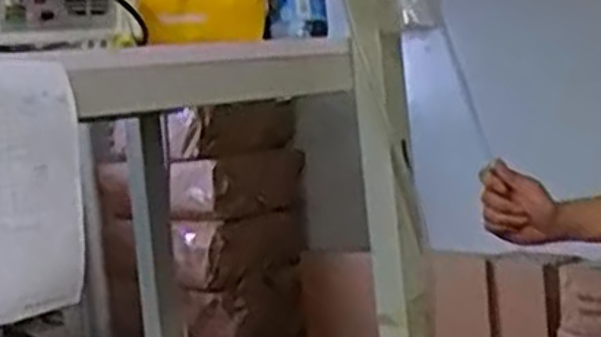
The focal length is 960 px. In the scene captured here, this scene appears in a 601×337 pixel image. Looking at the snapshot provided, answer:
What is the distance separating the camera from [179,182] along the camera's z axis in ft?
8.721

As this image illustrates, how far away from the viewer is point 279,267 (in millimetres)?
2782

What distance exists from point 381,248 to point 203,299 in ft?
5.591

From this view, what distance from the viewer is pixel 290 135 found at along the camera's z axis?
271.8 cm

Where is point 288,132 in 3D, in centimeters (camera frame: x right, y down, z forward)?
(-3.5, -10.2, 271.5)

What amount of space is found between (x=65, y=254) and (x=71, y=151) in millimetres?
85

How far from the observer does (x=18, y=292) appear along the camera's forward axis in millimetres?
751

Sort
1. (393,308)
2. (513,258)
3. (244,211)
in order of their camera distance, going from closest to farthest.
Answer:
(393,308), (513,258), (244,211)

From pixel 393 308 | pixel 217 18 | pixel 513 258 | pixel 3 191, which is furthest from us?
pixel 513 258

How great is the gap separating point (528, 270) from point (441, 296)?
0.213 metres

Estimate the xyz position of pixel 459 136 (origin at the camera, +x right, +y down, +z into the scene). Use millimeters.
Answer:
(347, -70, 2142)

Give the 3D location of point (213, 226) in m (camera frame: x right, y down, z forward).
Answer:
(-0.245, 0.163, 2.694)

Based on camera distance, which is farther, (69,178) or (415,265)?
(415,265)

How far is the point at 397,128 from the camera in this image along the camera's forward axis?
1.064 meters

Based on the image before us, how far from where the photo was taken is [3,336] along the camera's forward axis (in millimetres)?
1475

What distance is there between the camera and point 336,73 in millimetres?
1022

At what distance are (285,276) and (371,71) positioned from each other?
1806 mm

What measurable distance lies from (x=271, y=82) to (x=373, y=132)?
0.446 ft

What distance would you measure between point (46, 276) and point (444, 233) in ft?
5.339

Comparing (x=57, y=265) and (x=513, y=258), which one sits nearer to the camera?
(x=57, y=265)

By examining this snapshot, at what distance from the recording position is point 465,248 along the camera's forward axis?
7.627ft

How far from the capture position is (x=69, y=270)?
0.782 m

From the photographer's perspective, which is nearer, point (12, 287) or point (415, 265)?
point (12, 287)
